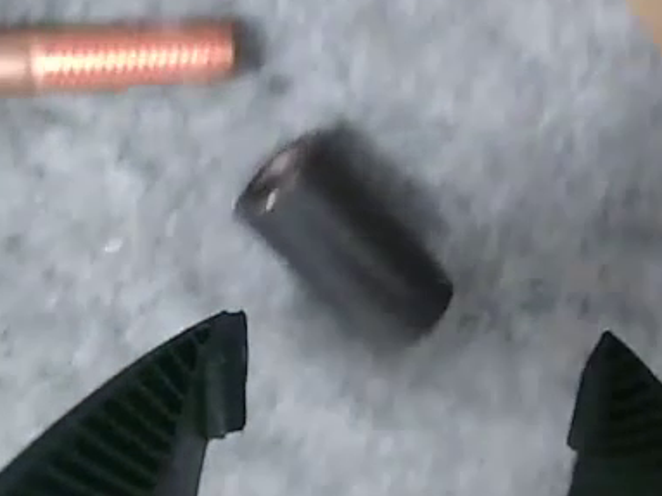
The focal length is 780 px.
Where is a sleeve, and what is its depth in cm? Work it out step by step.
Position in the image: (346, 235)
Endpoints: (275, 152), (439, 320)
Size in pixels = sqrt((439 - 275)^2 + (320 - 152)^2) = 235 px
True size ≈ 3.8 cm
Distance from the camera = focal length * true size / size in pixels = 780 * 3.8 / 235 = 12.6 cm
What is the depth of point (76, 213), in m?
0.133
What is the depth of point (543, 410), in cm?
15.1
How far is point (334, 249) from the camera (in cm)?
11.9
